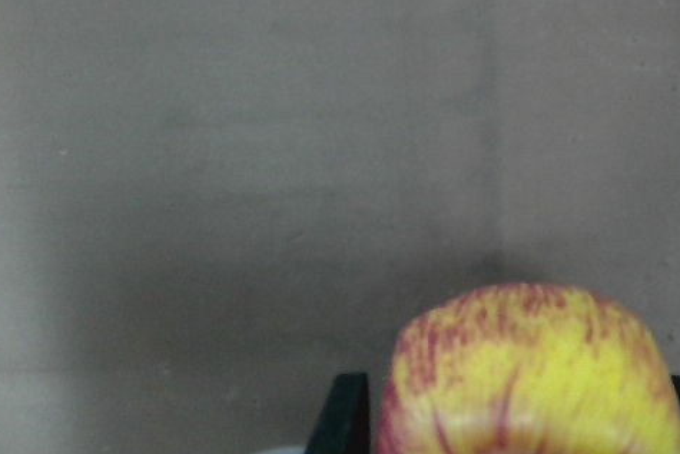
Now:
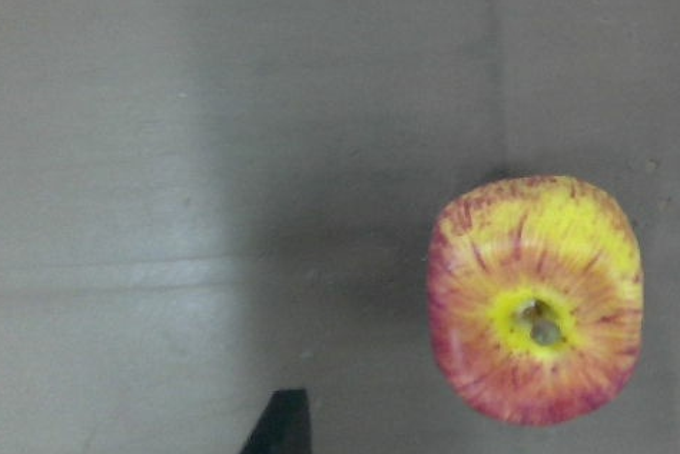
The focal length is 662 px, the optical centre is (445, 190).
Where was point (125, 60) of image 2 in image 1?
out of view
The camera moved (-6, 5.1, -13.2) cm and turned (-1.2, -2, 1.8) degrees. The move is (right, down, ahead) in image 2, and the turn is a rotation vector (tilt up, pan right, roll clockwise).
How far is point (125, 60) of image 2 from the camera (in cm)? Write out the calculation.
Same point in image 1: out of view, so can't triangulate
Depth by eye ≈ 24.9 cm
